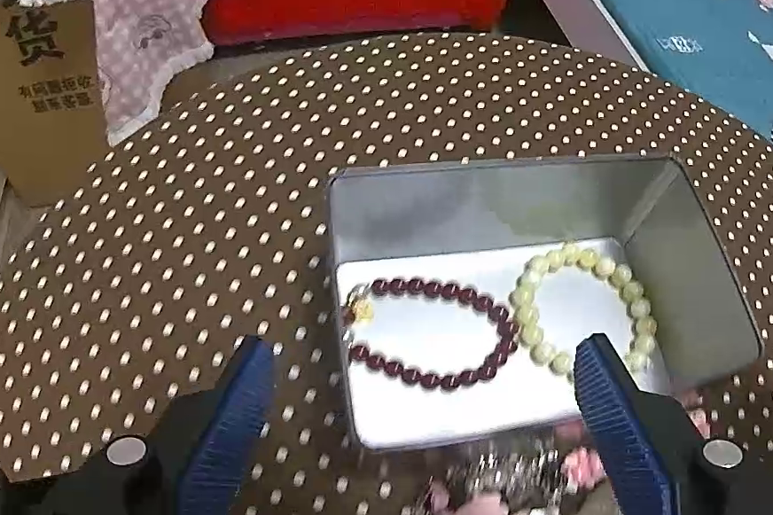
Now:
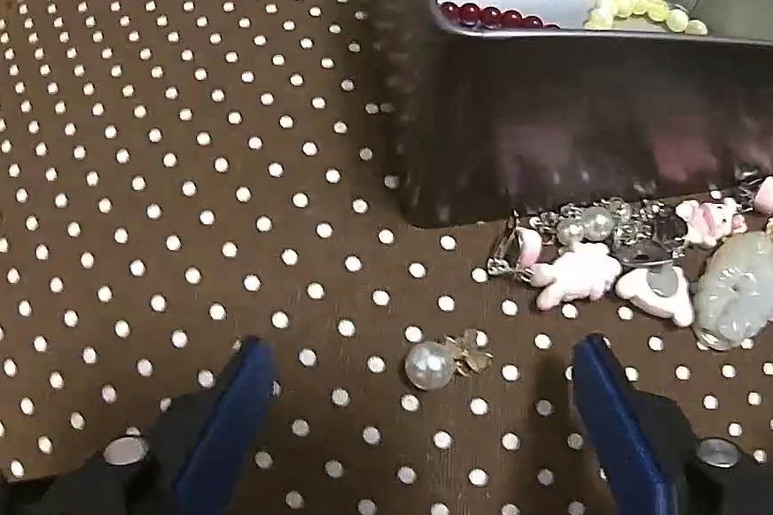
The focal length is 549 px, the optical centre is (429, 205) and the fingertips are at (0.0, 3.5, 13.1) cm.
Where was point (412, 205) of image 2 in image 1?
[360, 466]
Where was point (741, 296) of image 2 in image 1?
out of view
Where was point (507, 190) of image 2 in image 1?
[428, 456]
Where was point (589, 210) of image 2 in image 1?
[493, 466]
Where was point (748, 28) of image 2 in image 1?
[674, 268]
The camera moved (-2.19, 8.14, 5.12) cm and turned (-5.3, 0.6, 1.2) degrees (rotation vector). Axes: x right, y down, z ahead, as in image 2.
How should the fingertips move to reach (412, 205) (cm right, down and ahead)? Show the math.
Match in image 1: (360, 466)
Lens distortion: too large to triangulate
Estimated depth ≈ 14.3 cm
Right of the camera = (x − centre x) × depth ÷ focal length = (412 − 429) × 14.3 ÷ 549 = -0.4 cm
Down from the camera = (y − centre y) × depth ÷ focal length = (205 − 205) × 14.3 ÷ 549 = 0.0 cm
Offset = (right, down, depth) − fingertips = (-0.4, 0.0, 14.3) − (0.0, 3.5, 13.1) = (-0.4, -3.5, 1.2) cm
Between the fingers? no
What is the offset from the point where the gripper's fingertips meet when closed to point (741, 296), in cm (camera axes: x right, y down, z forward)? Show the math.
Match in image 1: out of view, so can't triangulate
Estimated depth ≈ 14.1 cm
Right of the camera ≈ 9.2 cm
Down from the camera ≈ 2.7 cm
Offset = (right, down, depth) − fingertips = (9.2, 2.7, 14.1) − (0.0, 3.5, 13.1) = (9.2, -0.8, 1.0) cm
Between the fingers? no
